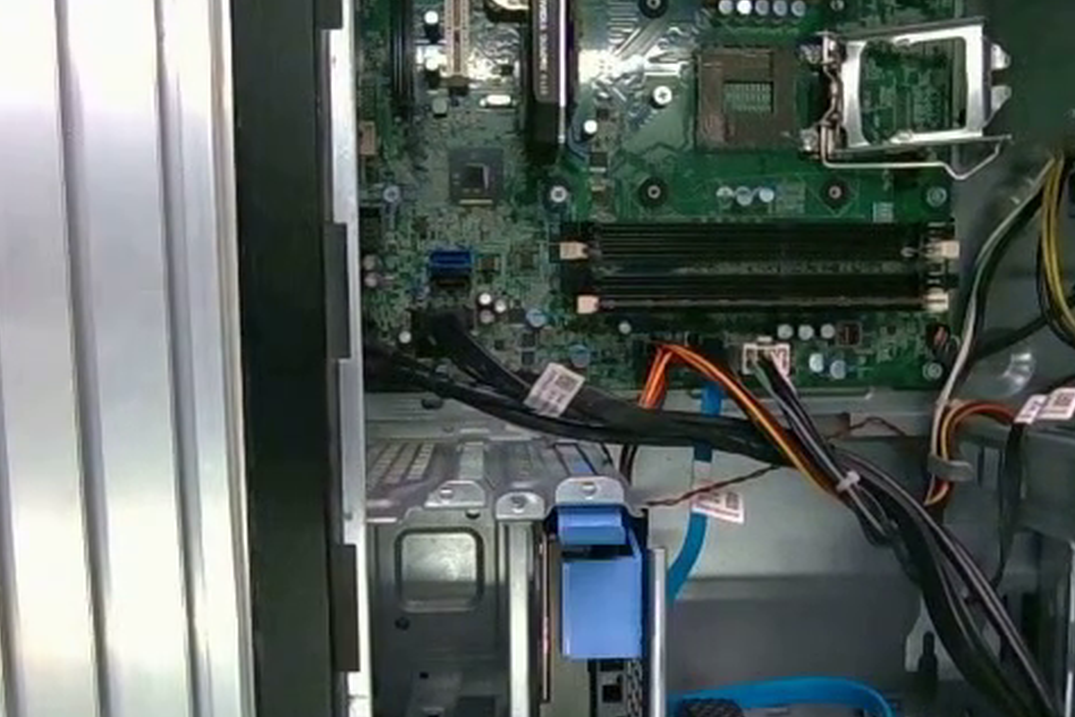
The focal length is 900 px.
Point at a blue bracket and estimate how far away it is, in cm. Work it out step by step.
Position in the image: (599, 609)
Edges: (601, 507), (601, 659)
Apparent size = 659 - 507 = 152 px
Physical size ≈ 4.1 cm
Distance from the camera = focal length * physical size / apparent size = 900 * 4.1 / 152 = 24.3 cm
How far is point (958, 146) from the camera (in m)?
0.357
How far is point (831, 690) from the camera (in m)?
0.268
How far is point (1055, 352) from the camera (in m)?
0.385
